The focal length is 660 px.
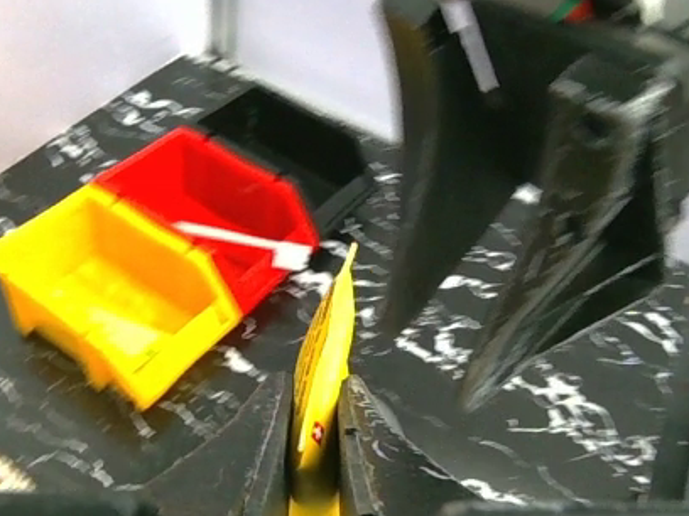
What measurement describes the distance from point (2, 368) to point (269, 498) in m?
0.534

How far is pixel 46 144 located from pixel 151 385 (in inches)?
14.80

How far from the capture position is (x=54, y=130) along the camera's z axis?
2.456ft

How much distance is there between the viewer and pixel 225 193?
677mm

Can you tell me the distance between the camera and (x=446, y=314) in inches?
25.82

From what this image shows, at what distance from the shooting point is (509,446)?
563 millimetres

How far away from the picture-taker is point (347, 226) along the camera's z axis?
2.367 ft

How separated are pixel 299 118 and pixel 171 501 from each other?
0.685 metres

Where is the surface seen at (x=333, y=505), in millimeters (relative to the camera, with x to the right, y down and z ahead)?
(-2, 49, 128)

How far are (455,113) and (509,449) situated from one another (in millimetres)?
422

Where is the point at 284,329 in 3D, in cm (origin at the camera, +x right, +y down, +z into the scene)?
(-5.6, 6.8, 61.2)

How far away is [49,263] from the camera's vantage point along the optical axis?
58.6cm

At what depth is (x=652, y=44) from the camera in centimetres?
15.4

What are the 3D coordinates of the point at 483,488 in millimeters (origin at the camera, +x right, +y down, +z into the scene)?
(114, 189, 531)

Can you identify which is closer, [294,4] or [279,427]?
[279,427]

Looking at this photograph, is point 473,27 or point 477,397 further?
point 477,397

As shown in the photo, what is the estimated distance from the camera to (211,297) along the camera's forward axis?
56.4cm

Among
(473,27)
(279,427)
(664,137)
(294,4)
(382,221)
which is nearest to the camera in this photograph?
(279,427)

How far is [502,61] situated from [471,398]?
0.108 m

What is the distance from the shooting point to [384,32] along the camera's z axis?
198mm

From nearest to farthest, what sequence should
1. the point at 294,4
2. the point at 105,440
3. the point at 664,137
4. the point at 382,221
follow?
the point at 664,137, the point at 105,440, the point at 382,221, the point at 294,4

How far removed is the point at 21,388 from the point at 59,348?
0.048 metres
